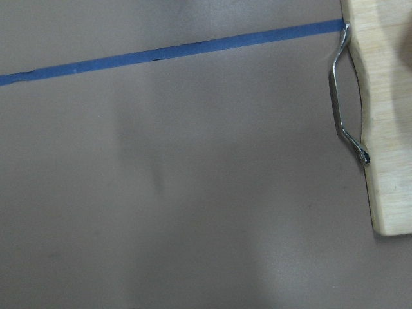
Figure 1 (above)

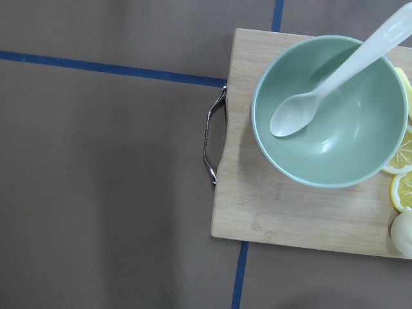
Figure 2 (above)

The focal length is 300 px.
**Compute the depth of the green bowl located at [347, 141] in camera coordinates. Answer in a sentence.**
It's roughly 304mm from the lens.

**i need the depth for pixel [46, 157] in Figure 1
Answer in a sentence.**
I'd estimate 282mm.

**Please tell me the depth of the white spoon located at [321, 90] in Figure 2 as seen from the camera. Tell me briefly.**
279mm or so.

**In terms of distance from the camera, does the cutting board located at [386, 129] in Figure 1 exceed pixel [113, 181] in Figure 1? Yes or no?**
No

